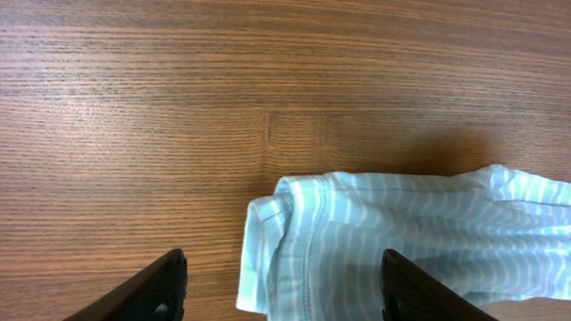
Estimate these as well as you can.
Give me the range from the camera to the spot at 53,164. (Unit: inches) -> Depth: 6.2 inches.
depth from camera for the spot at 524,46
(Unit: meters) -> It's 0.204 meters away.
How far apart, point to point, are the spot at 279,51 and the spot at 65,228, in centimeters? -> Looks like 16.1 centimeters.
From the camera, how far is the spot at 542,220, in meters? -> The spot at 542,220 sits about 0.219 meters away.
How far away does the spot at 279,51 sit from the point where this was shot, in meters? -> Close to 0.173 meters.
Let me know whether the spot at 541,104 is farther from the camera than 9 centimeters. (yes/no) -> Yes.
